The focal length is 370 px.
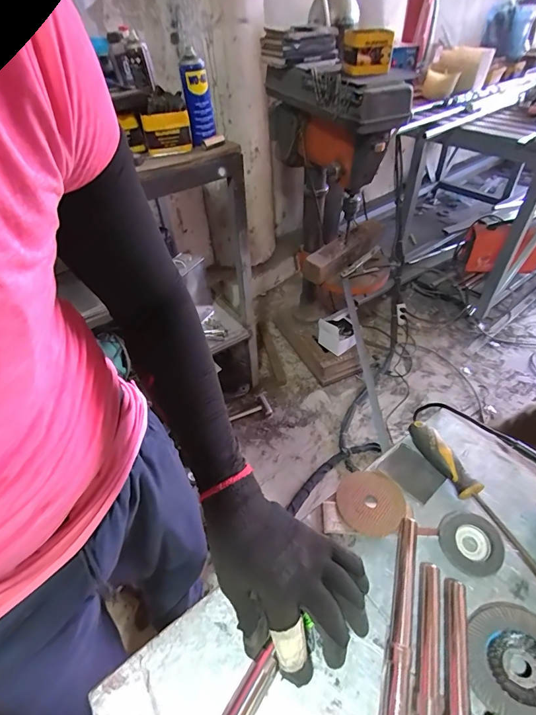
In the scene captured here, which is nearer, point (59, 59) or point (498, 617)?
point (59, 59)

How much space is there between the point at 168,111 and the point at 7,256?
92.3 centimetres

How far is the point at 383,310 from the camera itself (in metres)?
2.156

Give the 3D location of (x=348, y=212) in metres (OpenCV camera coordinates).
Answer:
(0.291, -0.522, 1.343)

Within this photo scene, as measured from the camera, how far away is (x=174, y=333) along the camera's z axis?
409 mm

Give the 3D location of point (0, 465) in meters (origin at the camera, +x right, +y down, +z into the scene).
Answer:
(-0.193, 0.078, 0.268)

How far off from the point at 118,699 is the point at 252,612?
14.5cm

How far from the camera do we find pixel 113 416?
42.3cm

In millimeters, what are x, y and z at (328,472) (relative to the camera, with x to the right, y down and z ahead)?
(237, 449, 1455)

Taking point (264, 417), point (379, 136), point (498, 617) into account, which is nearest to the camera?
point (498, 617)

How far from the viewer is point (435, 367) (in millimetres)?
1844

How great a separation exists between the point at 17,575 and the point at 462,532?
1.548ft

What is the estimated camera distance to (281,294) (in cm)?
237.4

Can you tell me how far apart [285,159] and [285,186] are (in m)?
0.830

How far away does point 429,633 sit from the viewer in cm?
36.8

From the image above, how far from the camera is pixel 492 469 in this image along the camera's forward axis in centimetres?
49.8

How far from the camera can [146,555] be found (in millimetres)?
573

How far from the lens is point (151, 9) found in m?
1.511

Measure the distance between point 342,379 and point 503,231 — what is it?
1.146 metres

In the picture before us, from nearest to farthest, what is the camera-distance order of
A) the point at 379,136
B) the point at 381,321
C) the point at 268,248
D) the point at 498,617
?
the point at 498,617
the point at 379,136
the point at 381,321
the point at 268,248

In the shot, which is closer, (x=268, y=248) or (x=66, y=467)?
(x=66, y=467)

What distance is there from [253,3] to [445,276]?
5.096ft

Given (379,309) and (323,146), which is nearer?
(323,146)
